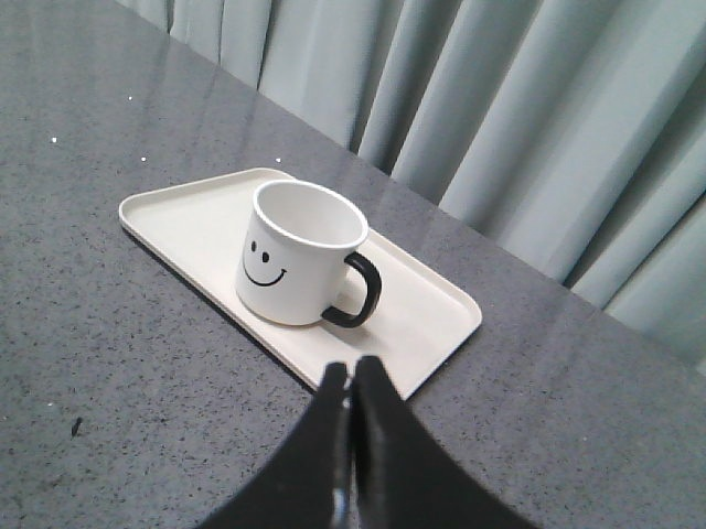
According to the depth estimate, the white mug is 38.5 cm from the camera.
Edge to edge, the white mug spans 10.3 cm.
